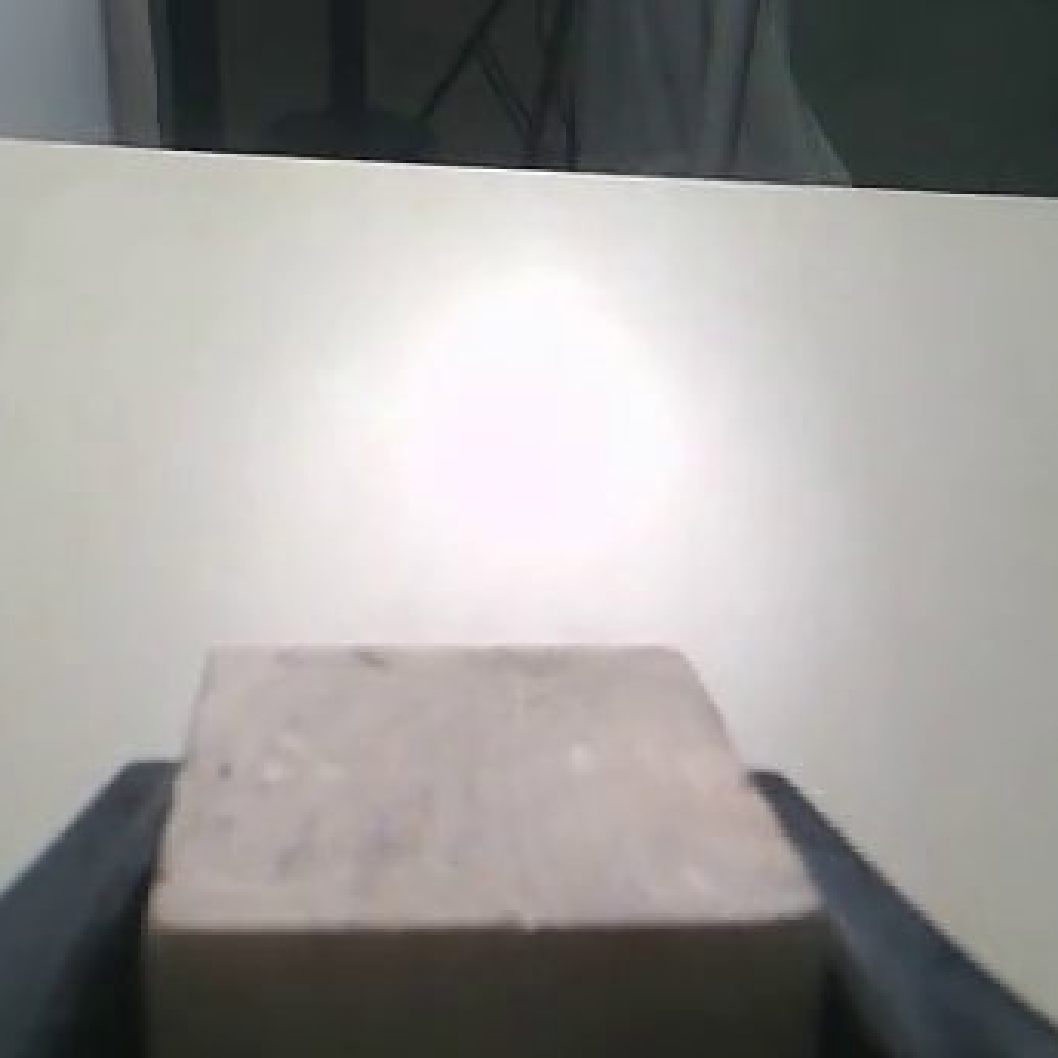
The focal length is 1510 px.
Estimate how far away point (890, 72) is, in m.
2.333
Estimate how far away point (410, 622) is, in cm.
52.9
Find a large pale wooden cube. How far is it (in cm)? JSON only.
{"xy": [490, 939], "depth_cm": 8.7}
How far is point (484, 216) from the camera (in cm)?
80.4
